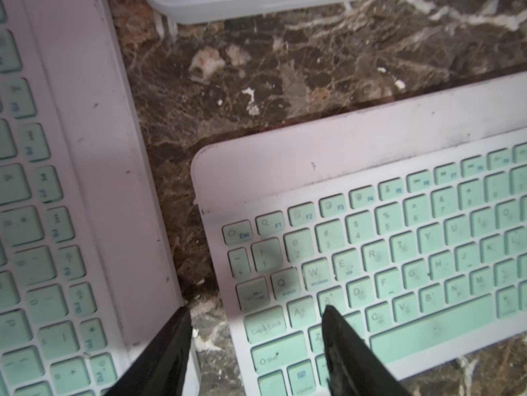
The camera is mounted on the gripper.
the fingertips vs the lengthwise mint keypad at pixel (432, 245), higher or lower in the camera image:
Lower.
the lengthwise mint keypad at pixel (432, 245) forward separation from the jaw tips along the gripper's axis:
4 centimetres.
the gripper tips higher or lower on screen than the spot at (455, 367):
Higher.
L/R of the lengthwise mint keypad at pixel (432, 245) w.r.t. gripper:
Right.
